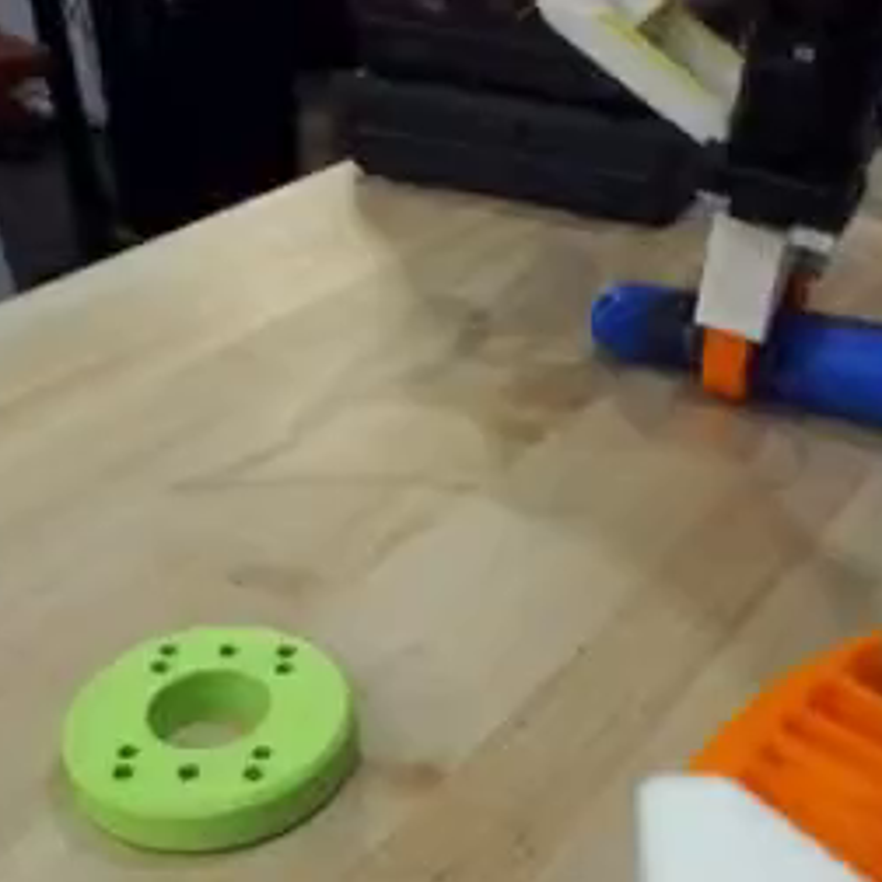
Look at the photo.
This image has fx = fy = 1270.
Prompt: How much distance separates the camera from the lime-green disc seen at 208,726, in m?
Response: 0.417 metres

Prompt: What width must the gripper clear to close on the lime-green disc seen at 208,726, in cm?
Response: 8.7 centimetres

